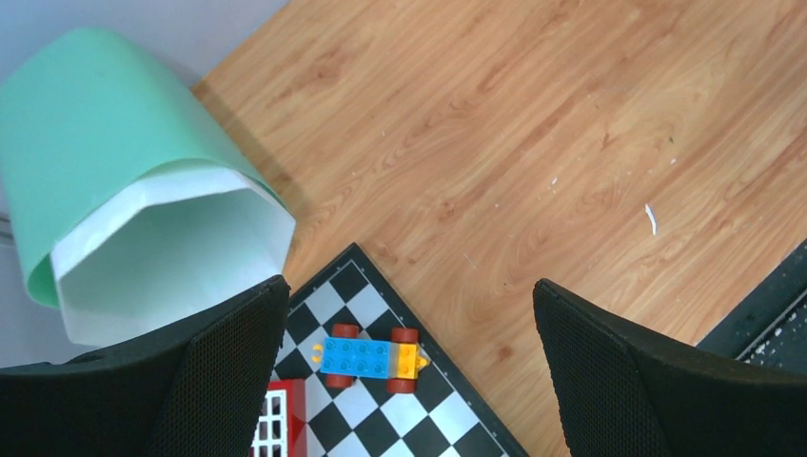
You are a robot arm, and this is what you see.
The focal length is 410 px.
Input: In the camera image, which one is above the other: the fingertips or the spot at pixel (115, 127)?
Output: the spot at pixel (115, 127)
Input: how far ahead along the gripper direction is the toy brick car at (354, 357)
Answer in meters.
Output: 0.067 meters
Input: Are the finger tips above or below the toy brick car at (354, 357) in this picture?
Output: above
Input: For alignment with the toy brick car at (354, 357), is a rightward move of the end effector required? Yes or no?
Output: no
